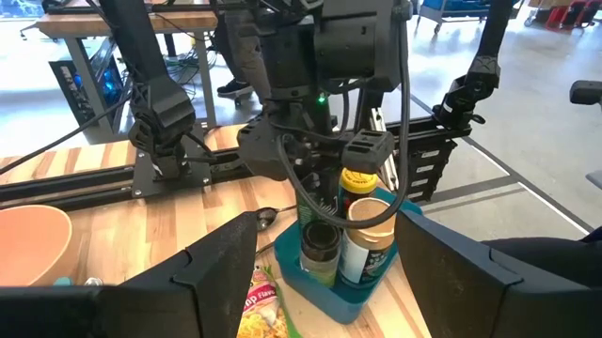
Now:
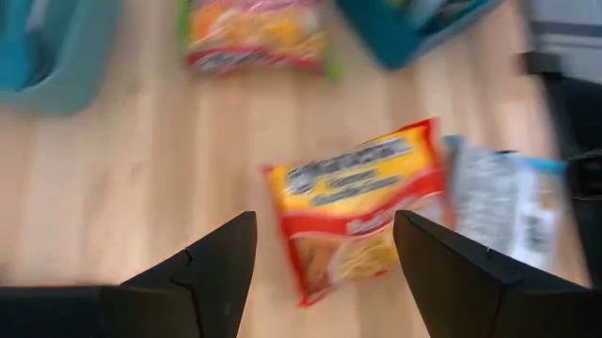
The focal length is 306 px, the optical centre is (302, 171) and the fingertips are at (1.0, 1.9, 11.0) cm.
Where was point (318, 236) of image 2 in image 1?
out of view
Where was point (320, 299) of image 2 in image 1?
out of view
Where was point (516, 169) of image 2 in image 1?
out of view
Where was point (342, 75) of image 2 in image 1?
out of view
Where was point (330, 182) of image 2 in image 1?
out of view
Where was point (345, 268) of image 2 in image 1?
out of view
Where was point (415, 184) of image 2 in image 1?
out of view
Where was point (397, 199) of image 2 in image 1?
out of view
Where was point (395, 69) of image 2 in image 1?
[350, 320]
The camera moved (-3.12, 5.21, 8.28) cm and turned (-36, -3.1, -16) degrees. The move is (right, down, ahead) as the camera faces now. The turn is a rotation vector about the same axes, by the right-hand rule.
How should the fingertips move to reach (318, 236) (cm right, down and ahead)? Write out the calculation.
Match in image 1: out of view, so can't triangulate
Depth by eye ≈ 23.1 cm
Right of the camera = (x − centre x) × depth / focal length = (318 − 302) × 23.1 / 306 = 1.2 cm
Down from the camera = (y − centre y) × depth / focal length = (236 − 171) × 23.1 / 306 = 4.9 cm
From the fingertips = (right, down, depth) − fingertips = (1.2, 4.9, 23.1) − (1.0, 1.9, 11.0) = (0.2, 3.0, 12.1) cm
Between the fingers? no
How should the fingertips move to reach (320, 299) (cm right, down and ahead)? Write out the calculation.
Match in image 1: out of view, so can't triangulate
Depth by eye ≈ 24.6 cm
Right of the camera = (x − centre x) × depth / focal length = (320 − 302) × 24.6 / 306 = 1.4 cm
Down from the camera = (y − centre y) × depth / focal length = (299 − 171) × 24.6 / 306 = 10.3 cm
From the fingertips = (right, down, depth) − fingertips = (1.4, 10.3, 24.6) − (1.0, 1.9, 11.0) = (0.4, 8.4, 13.6) cm
Between the fingers? no
